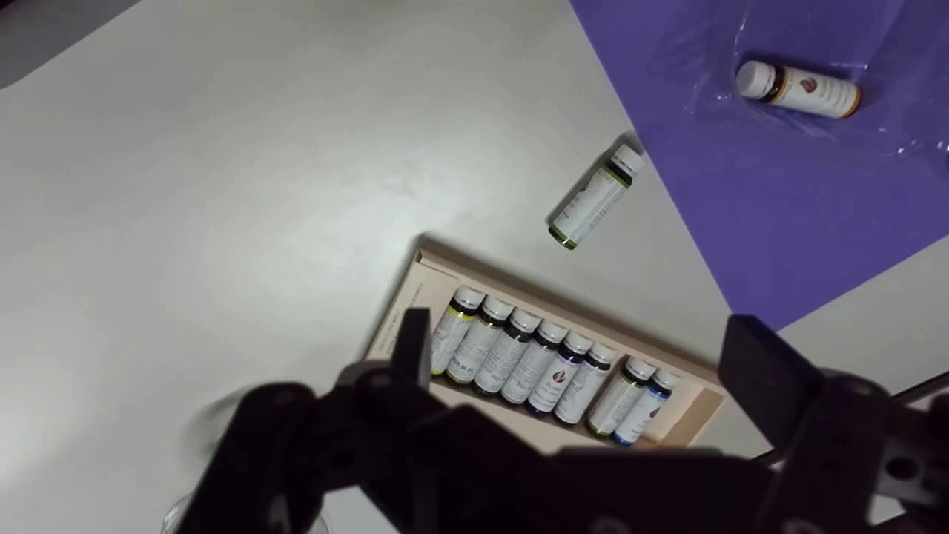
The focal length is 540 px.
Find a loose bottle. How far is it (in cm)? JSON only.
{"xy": [593, 201], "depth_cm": 37.3}
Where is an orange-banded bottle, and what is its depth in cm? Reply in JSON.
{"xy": [815, 93], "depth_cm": 35.0}
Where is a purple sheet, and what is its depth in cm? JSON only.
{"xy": [771, 237], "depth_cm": 42.2}
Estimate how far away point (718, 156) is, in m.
0.388
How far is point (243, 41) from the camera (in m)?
0.324
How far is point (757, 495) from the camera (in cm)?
8.5
